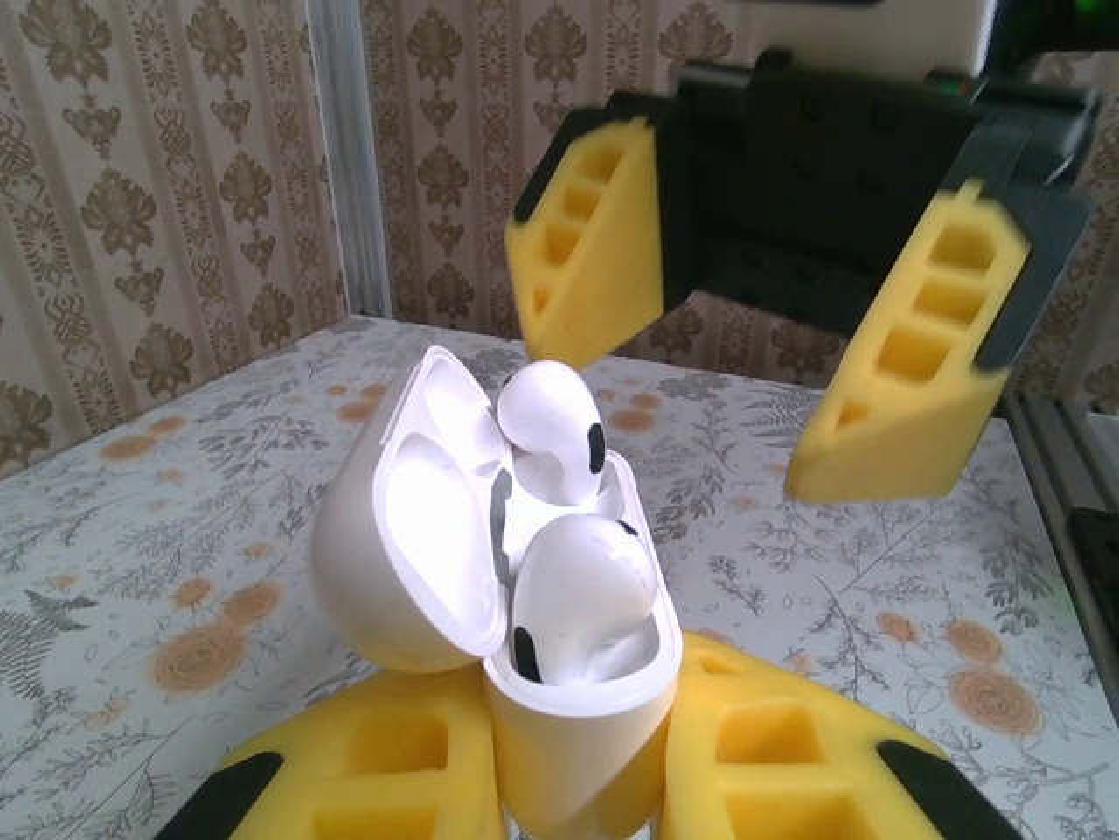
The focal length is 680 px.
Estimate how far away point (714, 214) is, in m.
0.19
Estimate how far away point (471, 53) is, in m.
0.71
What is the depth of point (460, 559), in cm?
7.1
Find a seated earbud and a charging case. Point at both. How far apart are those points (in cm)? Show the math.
Seated earbud: pixel (584, 594), depth ~ 6.8 cm
Charging case: pixel (425, 524), depth ~ 7.0 cm
Gap across the image ~ 1.8 cm
Depth gap = 7.0 - 6.8 = 0.2 cm
Total distance = sqrt(gap across the image**2 + depth gap**2) = sqrt(1.8**2 + 0.2**2) = 1.8 cm
